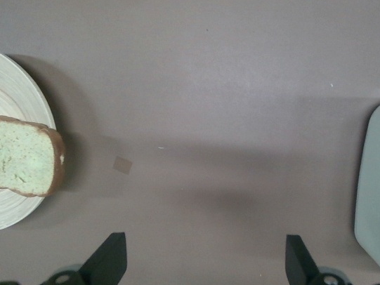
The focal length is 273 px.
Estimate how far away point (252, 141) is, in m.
0.443
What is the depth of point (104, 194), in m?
0.465
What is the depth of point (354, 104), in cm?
42.8
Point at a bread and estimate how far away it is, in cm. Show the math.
Location: (28, 156)
Edge pixels: (33, 122), (33, 197)
Size in pixels = 197 - 122 = 75 px
Real size ≈ 11.7 cm
Distance = focal length · real size / size in pixels = 273 · 11.7 / 75 = 42.6 cm
